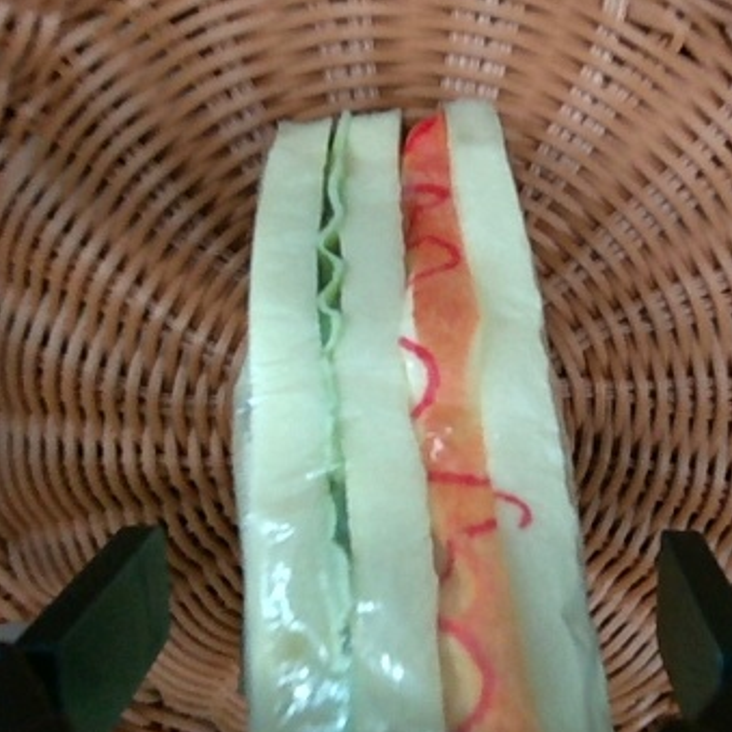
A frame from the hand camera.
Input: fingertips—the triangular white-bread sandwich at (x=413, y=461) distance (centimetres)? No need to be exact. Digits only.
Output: 4
